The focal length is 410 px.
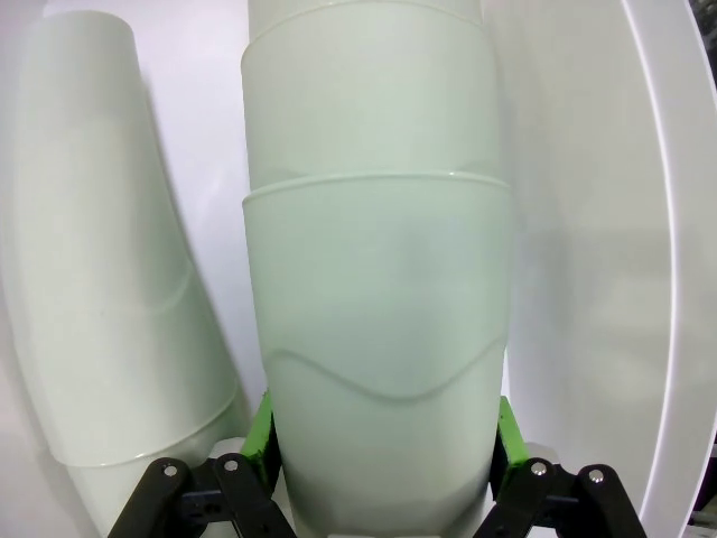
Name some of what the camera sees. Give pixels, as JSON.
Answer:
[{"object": "stacked cups", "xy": [375, 337]}]

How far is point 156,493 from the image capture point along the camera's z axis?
0.265 ft

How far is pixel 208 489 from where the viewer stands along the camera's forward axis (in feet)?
0.292

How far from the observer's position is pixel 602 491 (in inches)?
3.06

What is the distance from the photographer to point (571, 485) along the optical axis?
8.6cm

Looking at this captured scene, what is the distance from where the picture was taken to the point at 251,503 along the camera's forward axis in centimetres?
8.2

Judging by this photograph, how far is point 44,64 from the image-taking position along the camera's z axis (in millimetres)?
100
